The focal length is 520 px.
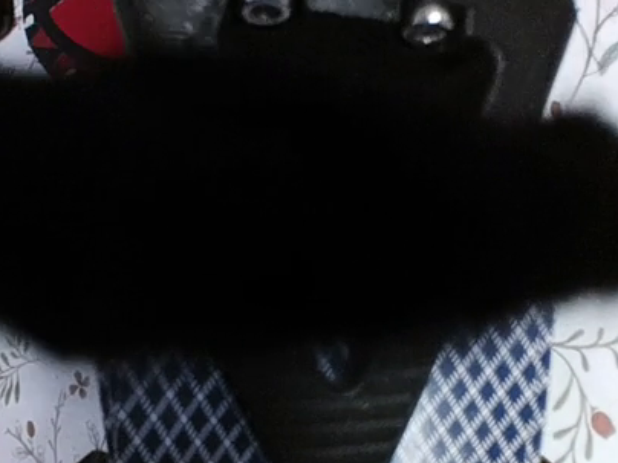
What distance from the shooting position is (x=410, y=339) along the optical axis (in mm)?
71

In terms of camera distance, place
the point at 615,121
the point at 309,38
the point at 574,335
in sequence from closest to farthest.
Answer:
the point at 309,38, the point at 574,335, the point at 615,121

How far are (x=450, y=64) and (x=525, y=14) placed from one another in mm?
13

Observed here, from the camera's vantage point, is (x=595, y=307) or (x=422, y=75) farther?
(x=595, y=307)

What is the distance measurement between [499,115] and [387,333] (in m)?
0.034

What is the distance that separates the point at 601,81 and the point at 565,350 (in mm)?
116

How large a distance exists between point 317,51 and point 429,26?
0.015 metres

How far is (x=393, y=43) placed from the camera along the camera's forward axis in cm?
6.4

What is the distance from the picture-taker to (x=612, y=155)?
182 millimetres

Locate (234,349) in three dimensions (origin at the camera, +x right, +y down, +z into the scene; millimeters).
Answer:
(-9, 15, 65)

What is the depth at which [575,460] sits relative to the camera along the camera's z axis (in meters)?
0.151

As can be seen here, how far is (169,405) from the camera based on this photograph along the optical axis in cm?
7.7

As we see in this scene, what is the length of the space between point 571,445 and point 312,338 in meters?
0.137

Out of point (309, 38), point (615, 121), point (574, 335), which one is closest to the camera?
point (309, 38)

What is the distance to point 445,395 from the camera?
0.260ft

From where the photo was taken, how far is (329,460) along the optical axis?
0.239ft

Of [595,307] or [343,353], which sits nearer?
[343,353]

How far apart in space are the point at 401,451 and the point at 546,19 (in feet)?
0.225

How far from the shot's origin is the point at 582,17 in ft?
0.678

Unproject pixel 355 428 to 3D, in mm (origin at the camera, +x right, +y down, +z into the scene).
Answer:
(7, 29, 73)

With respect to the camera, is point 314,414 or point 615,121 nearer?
point 314,414

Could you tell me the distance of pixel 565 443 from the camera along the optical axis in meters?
0.154

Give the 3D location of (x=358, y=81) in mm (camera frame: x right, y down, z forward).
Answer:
(7, -21, 71)
